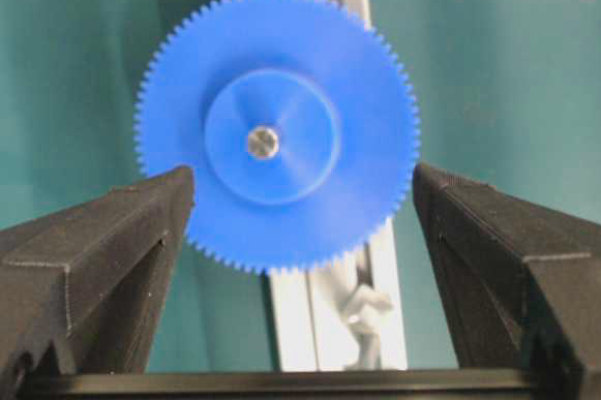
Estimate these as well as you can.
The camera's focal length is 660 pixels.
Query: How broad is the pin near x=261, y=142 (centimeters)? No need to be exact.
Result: That'd be about 1 centimeter.
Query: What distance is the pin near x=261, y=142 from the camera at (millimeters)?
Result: Maybe 243 millimeters.
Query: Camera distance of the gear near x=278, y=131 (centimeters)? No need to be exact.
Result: The depth is 25 centimeters.
